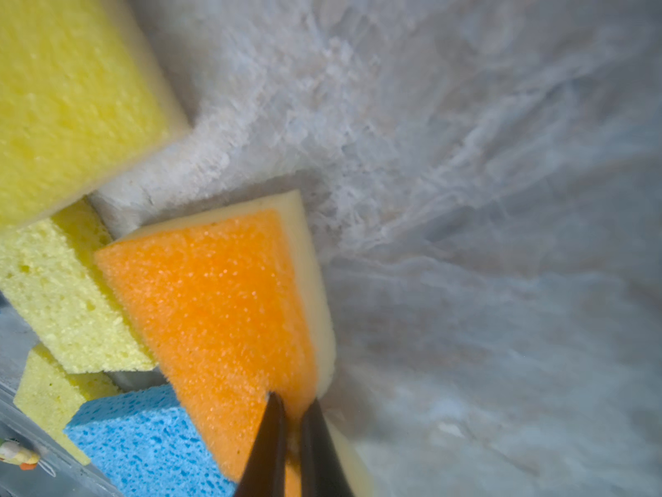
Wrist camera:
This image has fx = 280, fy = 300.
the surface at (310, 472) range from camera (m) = 0.061
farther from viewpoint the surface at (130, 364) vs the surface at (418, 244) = surface at (130, 364)
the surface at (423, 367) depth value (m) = 0.097
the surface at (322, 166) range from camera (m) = 0.075
